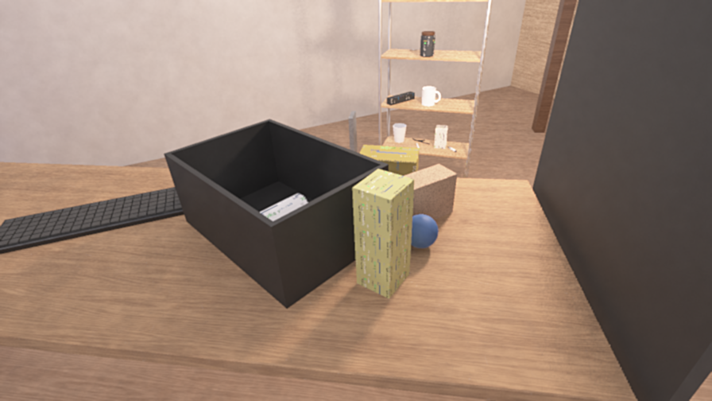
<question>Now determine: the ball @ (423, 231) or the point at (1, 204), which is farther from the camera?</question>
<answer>point at (1, 204)</answer>
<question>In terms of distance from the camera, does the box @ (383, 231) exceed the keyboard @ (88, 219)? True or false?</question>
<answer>false</answer>
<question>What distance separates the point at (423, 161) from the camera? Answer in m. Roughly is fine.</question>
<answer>2.89</answer>
